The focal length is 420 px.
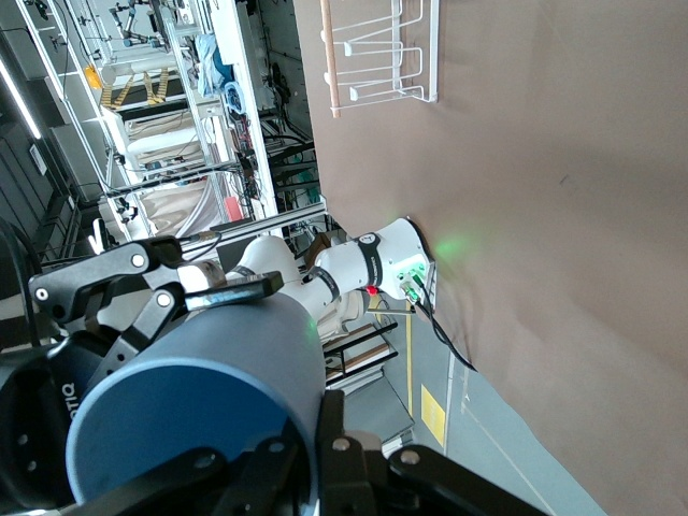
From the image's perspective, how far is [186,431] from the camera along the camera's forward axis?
0.571 ft

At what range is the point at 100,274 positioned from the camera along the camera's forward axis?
212 millimetres

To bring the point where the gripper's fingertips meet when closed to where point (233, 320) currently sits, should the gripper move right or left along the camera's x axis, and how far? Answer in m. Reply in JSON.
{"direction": "left", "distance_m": 0.031}

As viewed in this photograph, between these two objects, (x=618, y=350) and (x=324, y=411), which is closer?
(x=324, y=411)

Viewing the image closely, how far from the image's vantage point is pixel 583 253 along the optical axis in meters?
0.578

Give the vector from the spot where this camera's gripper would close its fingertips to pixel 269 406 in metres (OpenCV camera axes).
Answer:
(-0.025, 0.009, 0.030)

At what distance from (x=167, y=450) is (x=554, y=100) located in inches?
23.14

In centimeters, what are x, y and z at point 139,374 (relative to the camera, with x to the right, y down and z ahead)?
(-7.8, 4.3, 15.6)

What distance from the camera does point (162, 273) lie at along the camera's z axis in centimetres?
20.7

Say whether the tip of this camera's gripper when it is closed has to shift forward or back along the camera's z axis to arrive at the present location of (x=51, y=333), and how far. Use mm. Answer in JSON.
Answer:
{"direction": "forward", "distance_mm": 59}

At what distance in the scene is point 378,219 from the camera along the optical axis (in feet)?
4.061

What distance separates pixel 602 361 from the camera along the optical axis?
1.984 ft

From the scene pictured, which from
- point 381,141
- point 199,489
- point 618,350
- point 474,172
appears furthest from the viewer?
point 381,141

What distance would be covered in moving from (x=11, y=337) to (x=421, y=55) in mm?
763

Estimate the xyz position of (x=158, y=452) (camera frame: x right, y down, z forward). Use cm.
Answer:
(-7.4, 7.5, 16.2)

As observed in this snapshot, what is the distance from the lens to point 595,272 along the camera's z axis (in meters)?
0.569

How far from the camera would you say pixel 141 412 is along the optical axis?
0.522 feet

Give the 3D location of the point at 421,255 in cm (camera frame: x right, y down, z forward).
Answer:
(17.9, -1.0, 99.4)

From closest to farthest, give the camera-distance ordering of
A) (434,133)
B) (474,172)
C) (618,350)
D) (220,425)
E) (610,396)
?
(220,425) < (618,350) < (610,396) < (474,172) < (434,133)

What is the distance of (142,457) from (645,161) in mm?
542

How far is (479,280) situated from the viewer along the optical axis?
2.750 feet

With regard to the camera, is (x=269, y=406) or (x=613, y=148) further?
(x=613, y=148)

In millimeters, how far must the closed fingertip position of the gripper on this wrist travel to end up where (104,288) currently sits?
141

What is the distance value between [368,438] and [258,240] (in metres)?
0.838

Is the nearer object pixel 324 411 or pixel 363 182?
pixel 324 411

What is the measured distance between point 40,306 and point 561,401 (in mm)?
764
